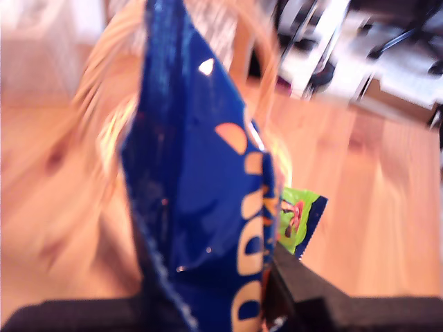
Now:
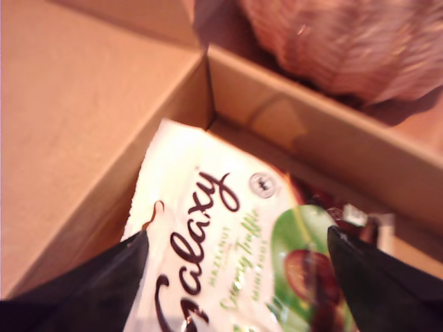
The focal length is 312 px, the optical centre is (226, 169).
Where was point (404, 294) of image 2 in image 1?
on the gripper
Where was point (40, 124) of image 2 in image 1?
out of view
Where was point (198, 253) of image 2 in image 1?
out of view
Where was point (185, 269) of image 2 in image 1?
out of view
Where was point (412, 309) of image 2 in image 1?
on the gripper
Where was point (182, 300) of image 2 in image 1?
out of view
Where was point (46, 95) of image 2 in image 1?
out of view
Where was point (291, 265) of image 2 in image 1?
out of view
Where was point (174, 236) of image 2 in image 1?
out of view
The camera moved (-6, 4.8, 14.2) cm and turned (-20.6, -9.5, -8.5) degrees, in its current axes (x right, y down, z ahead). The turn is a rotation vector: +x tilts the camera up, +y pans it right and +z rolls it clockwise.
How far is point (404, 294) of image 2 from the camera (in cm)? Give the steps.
Match in image 1: it moves with the camera, so can't triangulate
Estimated depth ≈ 8.3 cm
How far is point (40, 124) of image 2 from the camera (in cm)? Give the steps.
Match in image 1: out of view, so can't triangulate
Estimated depth ≈ 15.7 cm
